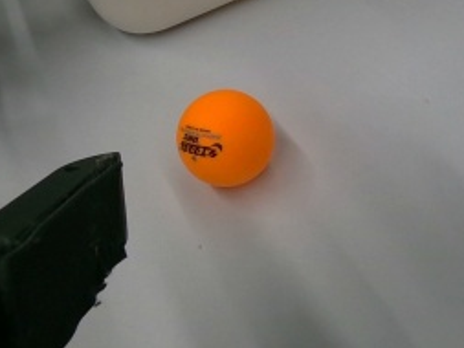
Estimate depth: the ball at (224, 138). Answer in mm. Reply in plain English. The estimated depth of the ball at (224, 138) from the camera is 148 mm.
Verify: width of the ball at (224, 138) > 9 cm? No
